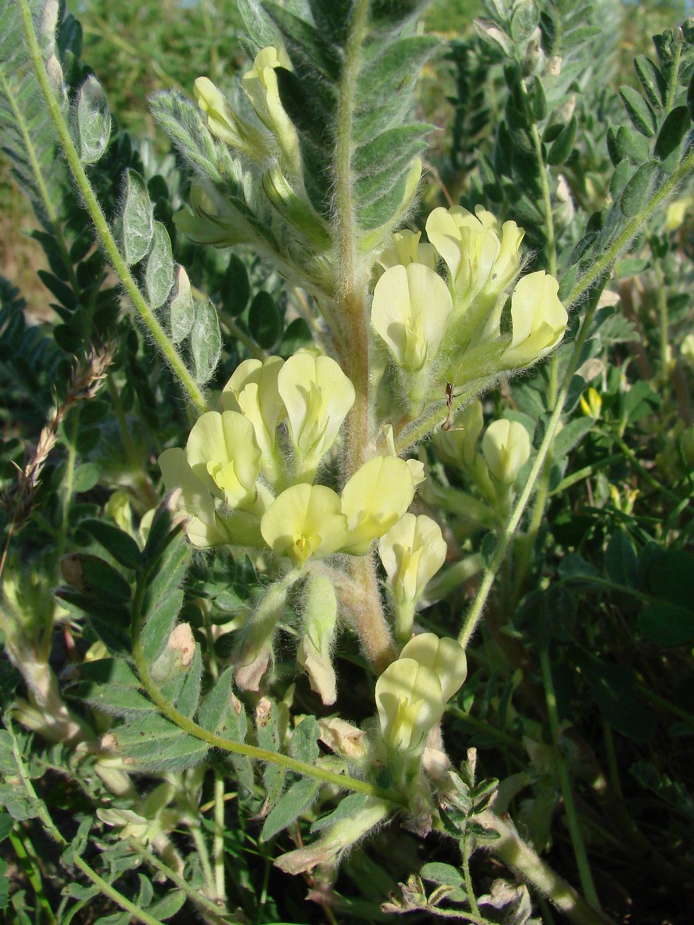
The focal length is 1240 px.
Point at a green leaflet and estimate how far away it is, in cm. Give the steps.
Pixel: (157, 744)
Opposite edges: (110, 733), (205, 754)
Size in the image = sqrt((205 - 110)^2 + (754 - 733)^2) = 97 px
True size ≈ 1.9 cm
Distance from the camera = focal length * true size / size in the image = 1240 * 1.9 / 97 = 24.3 cm
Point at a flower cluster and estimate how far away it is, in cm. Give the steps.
Pixel: (462, 302)
Opposite edges: (373, 304), (560, 302)
Size in the image = sqrt((560 - 373)^2 + (304 - 302)^2) = 187 px
True size ≈ 3.9 cm
Distance from the camera = focal length * true size / size in the image = 1240 * 3.9 / 187 = 25.9 cm
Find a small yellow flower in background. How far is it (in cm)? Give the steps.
Pixel: (271, 102)
Opposite edges: (256, 55), (294, 170)
Size in the image = sqrt((294 - 256)^2 + (170 - 55)^2) = 121 px
True size ≈ 2.5 cm
Distance from the camera = focal length * true size / size in the image = 1240 * 2.5 / 121 = 25.6 cm
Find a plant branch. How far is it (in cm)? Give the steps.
Pixel: (231, 742)
Opposite edges: (132, 654), (402, 806)
Size in the image = sqrt((402 - 132)^2 + (806 - 654)^2) = 310 px
True size ≈ 6.1 cm
Distance from the camera = focal length * true size / size in the image = 1240 * 6.1 / 310 = 24.4 cm
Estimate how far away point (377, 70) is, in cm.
21.5
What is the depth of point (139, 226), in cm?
26.2
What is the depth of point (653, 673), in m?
0.352
